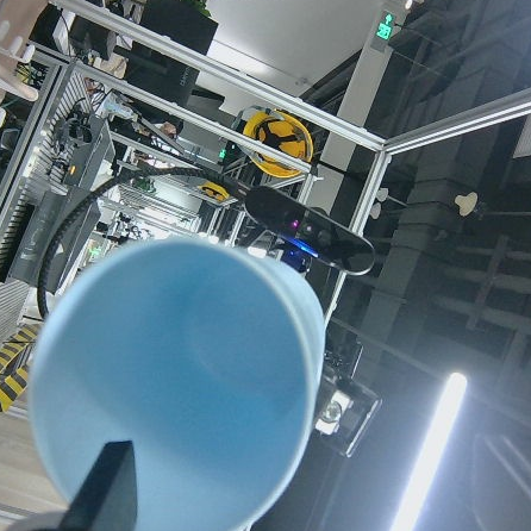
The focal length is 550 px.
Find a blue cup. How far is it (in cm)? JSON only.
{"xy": [182, 347], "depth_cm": 20.9}
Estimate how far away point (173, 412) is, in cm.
19.3
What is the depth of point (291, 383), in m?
0.200
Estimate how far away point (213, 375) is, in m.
0.210
